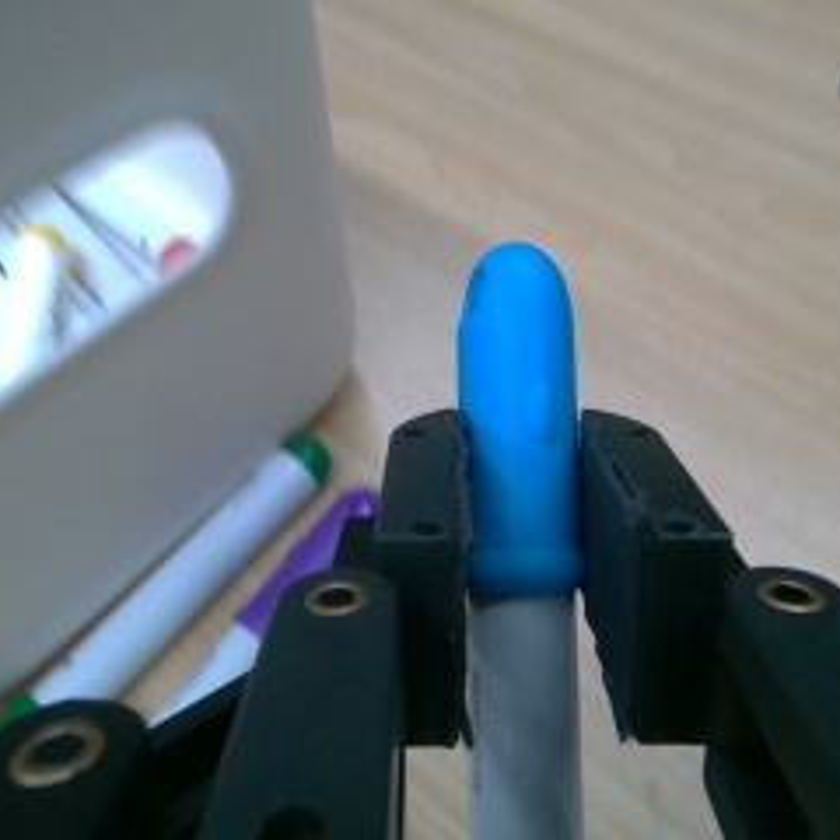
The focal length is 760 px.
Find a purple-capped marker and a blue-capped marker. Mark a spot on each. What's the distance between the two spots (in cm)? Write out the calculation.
Purple-capped marker: at (306, 551), depth ≈ 18.4 cm
Blue-capped marker: at (516, 358), depth ≈ 10.9 cm
Offset in the image plane ≈ 6.0 cm
Depth offset = 18.4 − 10.9 = 7.5 cm
Distance = √(offset in the image plane² + depth offset²) = √(6.0² + 7.5²) = 9.6 cm
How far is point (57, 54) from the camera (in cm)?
10.1
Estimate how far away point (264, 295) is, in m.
0.163
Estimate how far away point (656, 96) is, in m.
0.312
